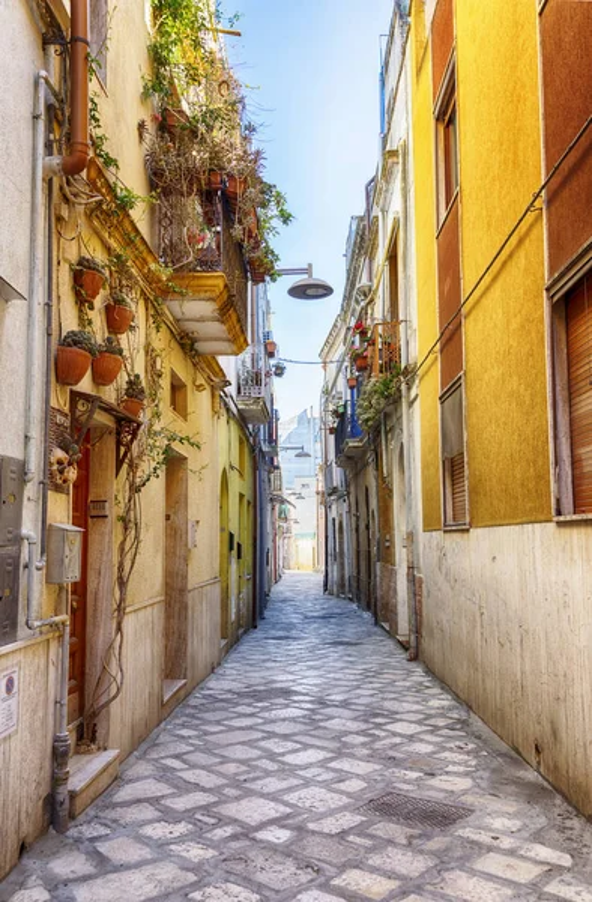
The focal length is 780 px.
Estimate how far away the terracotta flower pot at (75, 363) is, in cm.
446.5
